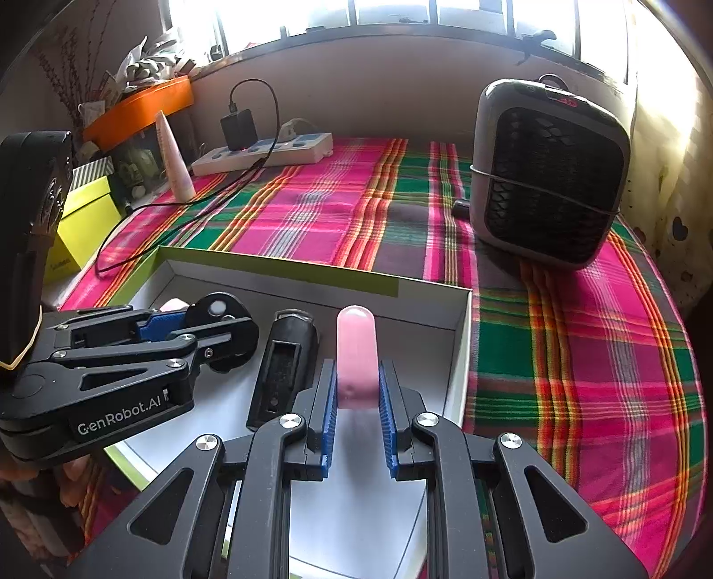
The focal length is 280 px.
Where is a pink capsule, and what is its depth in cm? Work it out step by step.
Pixel: (357, 352)
Opposite edges: (336, 357), (378, 357)
Size in pixels = 378 - 336 = 42 px
True size ≈ 1.8 cm
Depth = focal length × true size / size in pixels = 280 × 1.8 / 42 = 12.0 cm
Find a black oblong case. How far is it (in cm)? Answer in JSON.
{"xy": [285, 363], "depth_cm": 12.5}
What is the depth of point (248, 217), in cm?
26.2
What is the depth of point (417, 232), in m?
0.219
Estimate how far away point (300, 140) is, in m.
0.352
